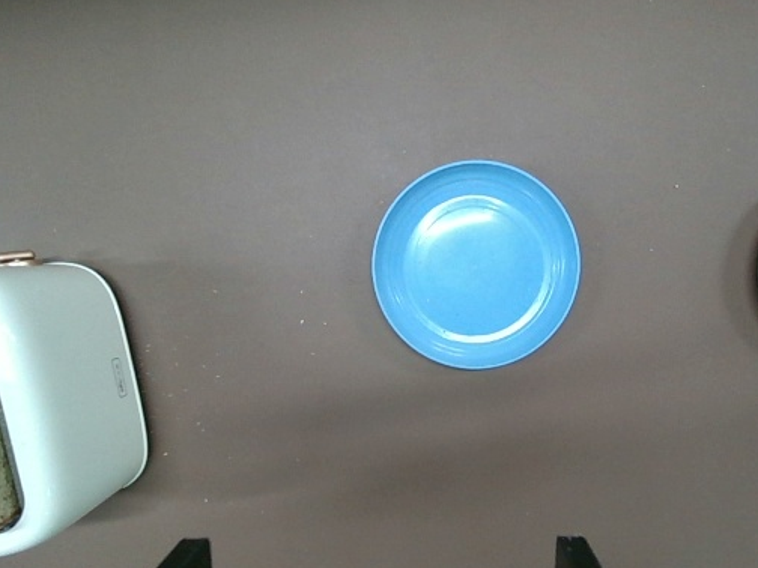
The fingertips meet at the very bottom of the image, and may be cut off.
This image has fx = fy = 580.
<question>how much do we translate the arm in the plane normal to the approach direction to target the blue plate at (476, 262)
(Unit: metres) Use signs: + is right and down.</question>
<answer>[0.061, -0.092]</answer>
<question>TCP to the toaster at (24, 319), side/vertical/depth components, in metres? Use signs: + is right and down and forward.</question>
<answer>[-0.291, -0.046, 0.277]</answer>
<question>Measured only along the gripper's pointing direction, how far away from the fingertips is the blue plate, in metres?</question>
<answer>0.415</answer>
